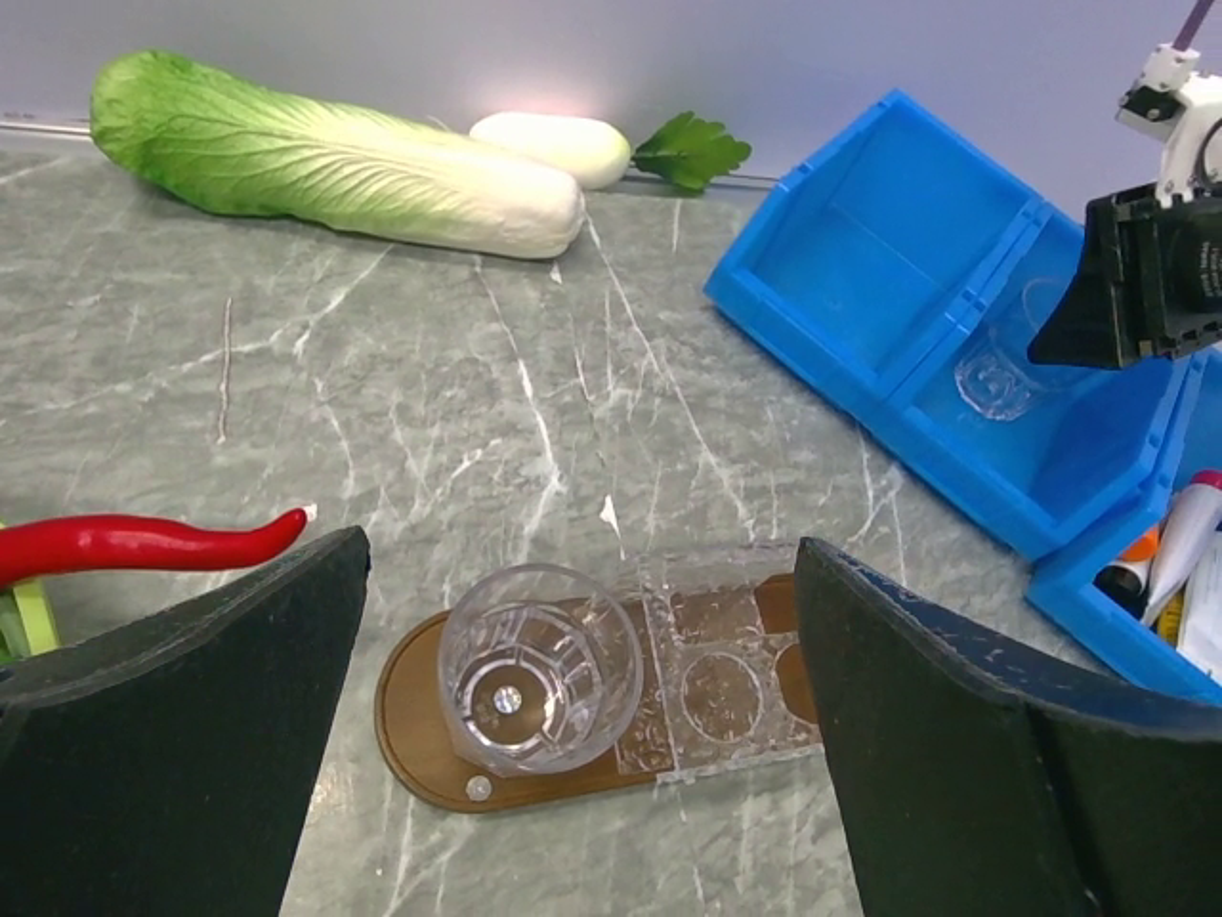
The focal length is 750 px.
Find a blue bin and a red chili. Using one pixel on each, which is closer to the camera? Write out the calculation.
Blue bin: pixel (892, 230), depth ≈ 67.3 cm
Red chili: pixel (73, 543), depth ≈ 27.1 cm
Depths: 27.1 < 67.3
Answer: red chili
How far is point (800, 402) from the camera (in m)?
0.565
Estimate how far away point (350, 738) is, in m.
0.372
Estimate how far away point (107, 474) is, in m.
0.400
